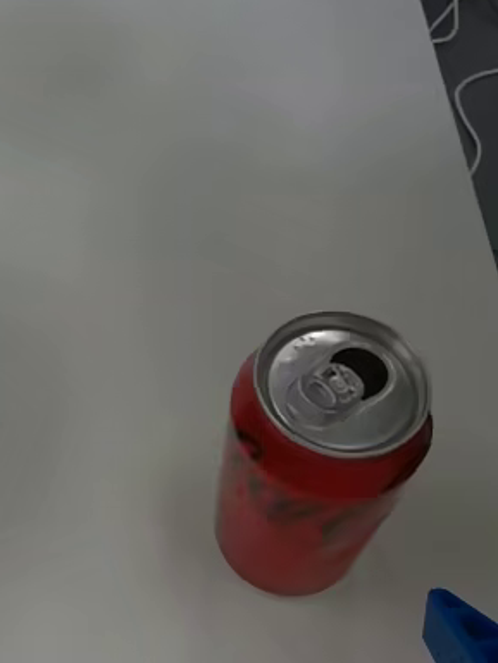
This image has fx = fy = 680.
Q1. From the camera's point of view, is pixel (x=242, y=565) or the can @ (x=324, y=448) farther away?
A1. pixel (x=242, y=565)

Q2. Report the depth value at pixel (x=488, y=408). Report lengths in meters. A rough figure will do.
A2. approximately 0.36 m

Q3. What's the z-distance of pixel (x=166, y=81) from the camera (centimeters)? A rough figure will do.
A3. approximately 53 cm

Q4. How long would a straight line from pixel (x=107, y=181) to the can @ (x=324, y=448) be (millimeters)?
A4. approximately 306 mm

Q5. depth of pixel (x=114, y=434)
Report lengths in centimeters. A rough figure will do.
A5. approximately 33 cm

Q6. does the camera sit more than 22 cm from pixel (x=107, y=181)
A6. yes

